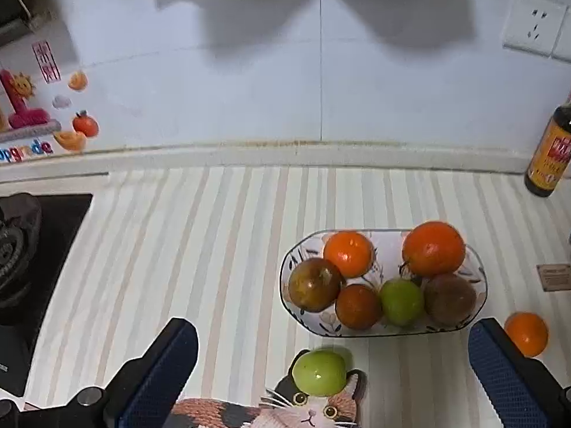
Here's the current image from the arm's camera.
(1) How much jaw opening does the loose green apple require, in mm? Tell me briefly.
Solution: Edge to edge, the loose green apple spans 63 mm.
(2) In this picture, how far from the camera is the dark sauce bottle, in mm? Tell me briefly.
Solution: In this image, the depth of the dark sauce bottle is roughly 502 mm.
